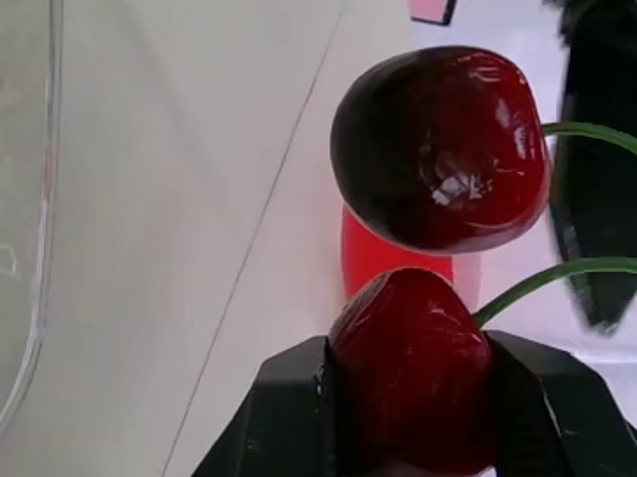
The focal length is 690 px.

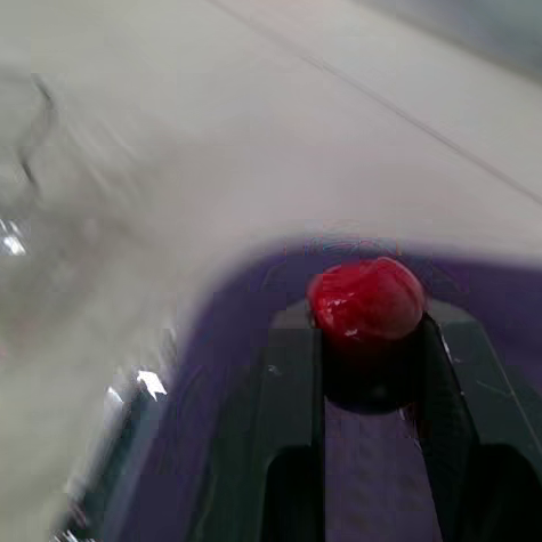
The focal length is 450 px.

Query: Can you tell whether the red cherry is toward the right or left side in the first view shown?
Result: Right.
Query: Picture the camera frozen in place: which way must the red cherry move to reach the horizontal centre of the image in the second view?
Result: Left.
